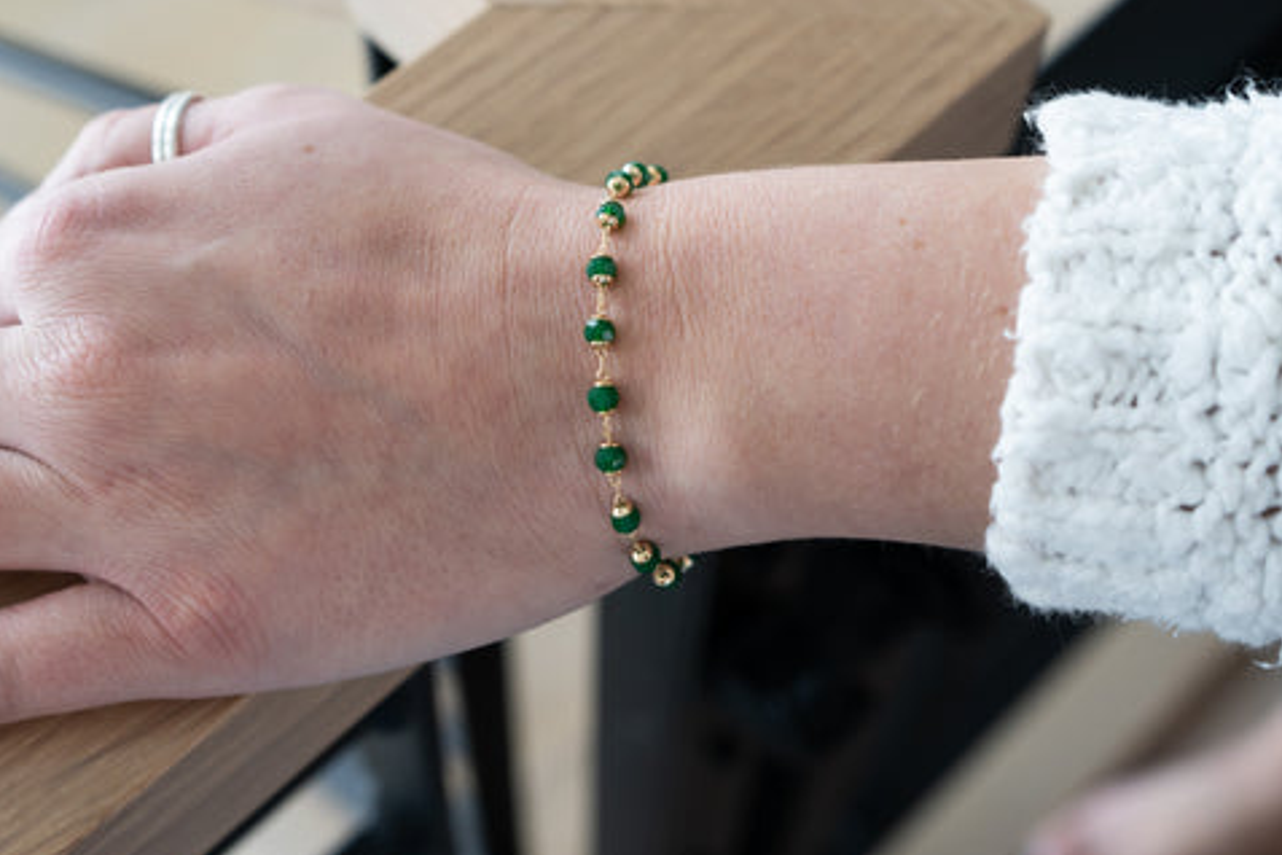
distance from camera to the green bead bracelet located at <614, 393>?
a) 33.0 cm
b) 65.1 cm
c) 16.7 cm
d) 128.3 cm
a)
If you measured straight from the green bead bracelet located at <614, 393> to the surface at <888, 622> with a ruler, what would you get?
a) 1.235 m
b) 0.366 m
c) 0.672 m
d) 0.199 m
d)
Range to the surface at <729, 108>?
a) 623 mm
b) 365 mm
b)
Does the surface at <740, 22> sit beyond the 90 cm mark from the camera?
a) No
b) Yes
a)
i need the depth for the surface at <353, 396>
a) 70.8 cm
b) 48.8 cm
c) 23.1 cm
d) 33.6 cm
d)
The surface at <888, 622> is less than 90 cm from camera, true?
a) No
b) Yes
b)
